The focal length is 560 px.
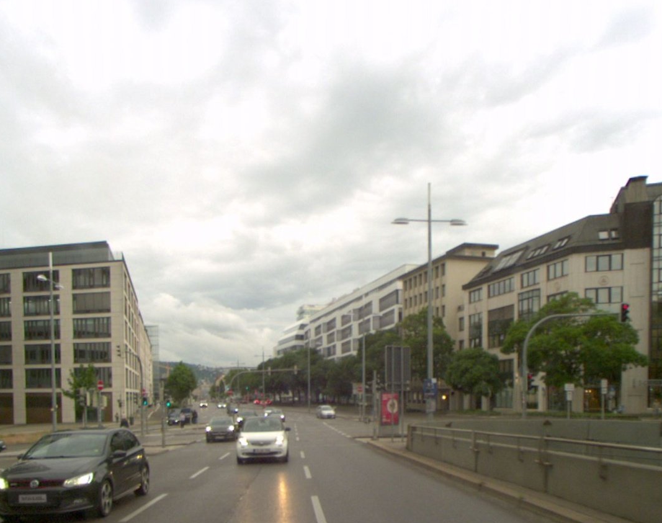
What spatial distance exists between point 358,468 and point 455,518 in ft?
26.5

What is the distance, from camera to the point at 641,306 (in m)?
62.5

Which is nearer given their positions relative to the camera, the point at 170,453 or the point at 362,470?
the point at 362,470

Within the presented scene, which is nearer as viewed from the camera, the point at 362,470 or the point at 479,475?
the point at 479,475

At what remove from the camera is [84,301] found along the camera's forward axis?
260 ft

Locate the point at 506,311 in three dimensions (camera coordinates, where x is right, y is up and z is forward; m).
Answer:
(23.11, -7.00, 76.77)

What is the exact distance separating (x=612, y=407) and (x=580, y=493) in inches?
2458

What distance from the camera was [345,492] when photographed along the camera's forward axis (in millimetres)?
10921

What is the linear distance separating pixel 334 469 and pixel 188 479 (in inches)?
163

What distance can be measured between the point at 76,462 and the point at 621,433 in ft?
63.6

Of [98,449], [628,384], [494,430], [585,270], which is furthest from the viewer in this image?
[585,270]

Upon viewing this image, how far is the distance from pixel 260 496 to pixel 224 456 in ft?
35.6

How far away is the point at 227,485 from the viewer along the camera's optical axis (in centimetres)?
1261

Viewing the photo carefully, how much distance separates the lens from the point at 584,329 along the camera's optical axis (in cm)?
5405

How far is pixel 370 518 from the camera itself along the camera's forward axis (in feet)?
26.5

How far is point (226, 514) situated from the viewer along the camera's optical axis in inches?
345

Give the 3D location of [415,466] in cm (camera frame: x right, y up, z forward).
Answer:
(238, -569, 1514)

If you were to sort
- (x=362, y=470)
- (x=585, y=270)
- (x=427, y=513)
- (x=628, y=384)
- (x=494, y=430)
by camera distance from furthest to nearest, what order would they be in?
(x=585, y=270) > (x=628, y=384) > (x=494, y=430) > (x=362, y=470) > (x=427, y=513)

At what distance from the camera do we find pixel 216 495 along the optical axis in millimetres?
10978

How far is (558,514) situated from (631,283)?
6280cm

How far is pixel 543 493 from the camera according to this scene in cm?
848

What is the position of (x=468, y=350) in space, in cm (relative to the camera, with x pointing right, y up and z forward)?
(1780, -1168, 7430)

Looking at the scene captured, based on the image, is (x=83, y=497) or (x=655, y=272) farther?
(x=655, y=272)
